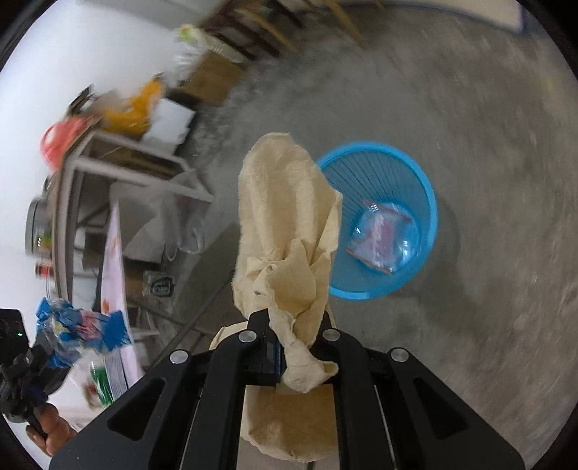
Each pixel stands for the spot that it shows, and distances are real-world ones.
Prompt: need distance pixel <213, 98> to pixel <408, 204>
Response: roughly 123.3 centimetres

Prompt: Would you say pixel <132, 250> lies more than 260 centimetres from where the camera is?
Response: no

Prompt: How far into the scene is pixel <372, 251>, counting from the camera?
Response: It's about 47.6 centimetres away.

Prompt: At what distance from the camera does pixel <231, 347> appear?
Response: Estimated at 7.0 centimetres.

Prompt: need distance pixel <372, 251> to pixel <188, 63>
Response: The distance is about 138.0 centimetres.

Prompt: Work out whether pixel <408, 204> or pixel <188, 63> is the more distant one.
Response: That's pixel <188, 63>.

